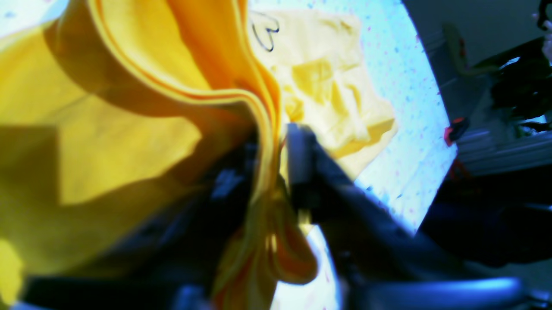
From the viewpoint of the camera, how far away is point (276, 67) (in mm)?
223

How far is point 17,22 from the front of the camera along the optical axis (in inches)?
4.58

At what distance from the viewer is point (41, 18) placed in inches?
4.83
